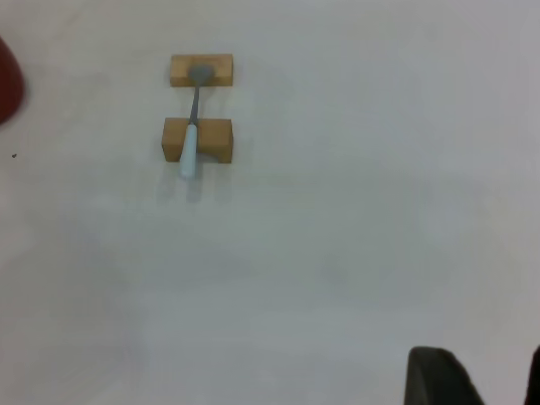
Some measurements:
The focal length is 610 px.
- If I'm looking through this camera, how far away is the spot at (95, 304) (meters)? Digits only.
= 0.490
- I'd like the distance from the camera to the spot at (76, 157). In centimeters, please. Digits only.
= 56.3
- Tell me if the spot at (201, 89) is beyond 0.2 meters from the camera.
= Yes.
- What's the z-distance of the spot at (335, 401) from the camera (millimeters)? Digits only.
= 449
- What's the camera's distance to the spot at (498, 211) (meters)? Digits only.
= 0.527
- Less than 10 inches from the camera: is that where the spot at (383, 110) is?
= No.
